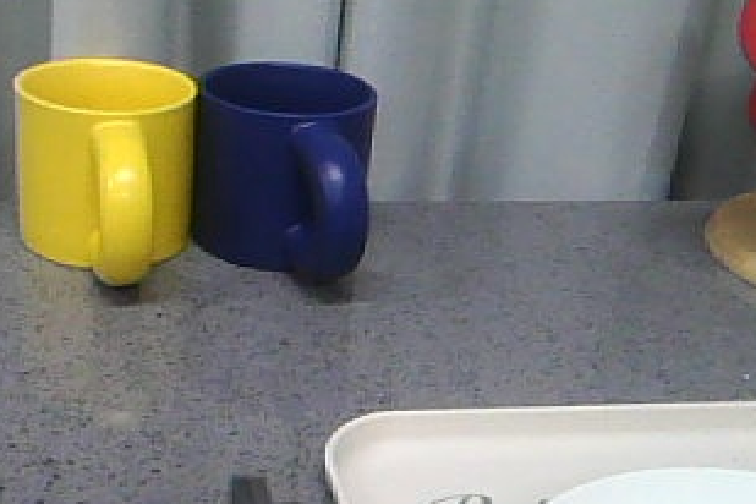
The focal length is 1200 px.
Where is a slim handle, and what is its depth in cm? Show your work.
Location: (326, 245)
Edges: (327, 128), (327, 280)
Size in the image = 280 - 128 = 152 px
Physical size: about 7.0 cm
Depth = focal length * physical size / size in the image = 1200 * 7.0 / 152 = 55.3 cm
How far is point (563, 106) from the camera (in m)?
0.669
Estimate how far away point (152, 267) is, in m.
0.587
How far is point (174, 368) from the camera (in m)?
0.501
